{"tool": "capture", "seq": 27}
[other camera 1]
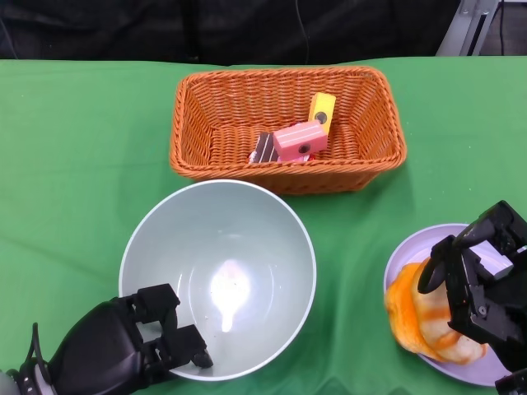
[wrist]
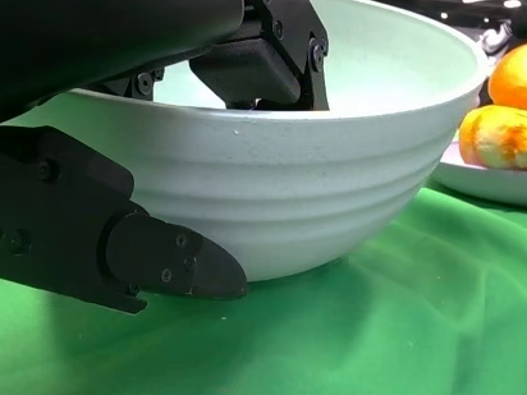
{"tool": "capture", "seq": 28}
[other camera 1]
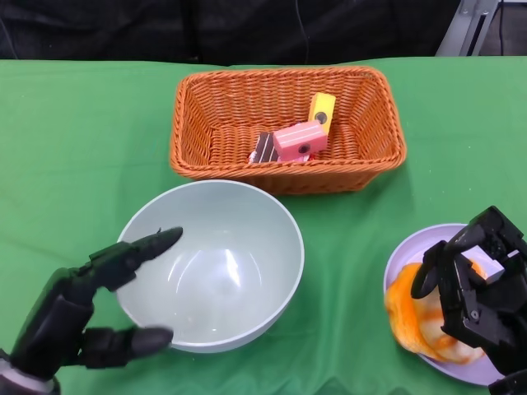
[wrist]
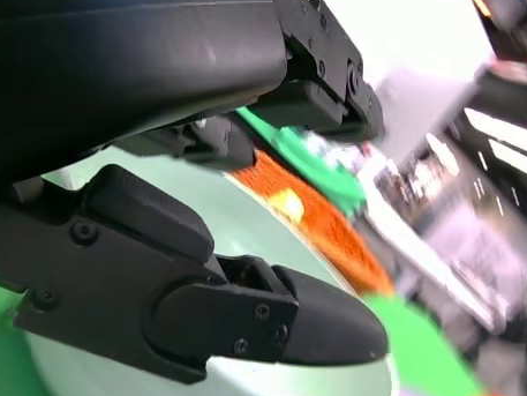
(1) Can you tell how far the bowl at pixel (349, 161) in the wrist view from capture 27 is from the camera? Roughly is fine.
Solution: 15 cm
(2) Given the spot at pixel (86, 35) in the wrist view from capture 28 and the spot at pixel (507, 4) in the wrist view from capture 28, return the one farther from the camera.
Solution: the spot at pixel (507, 4) in the wrist view from capture 28
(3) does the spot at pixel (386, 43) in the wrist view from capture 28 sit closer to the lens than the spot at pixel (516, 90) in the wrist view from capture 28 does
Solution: yes
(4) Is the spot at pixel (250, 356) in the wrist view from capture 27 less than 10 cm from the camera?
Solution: no
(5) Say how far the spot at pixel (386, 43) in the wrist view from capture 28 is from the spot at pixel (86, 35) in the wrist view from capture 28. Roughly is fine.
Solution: 237 cm
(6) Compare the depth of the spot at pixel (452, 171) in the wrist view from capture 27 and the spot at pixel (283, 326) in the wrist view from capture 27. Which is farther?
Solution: the spot at pixel (452, 171) in the wrist view from capture 27
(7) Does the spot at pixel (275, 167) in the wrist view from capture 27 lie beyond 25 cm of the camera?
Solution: no
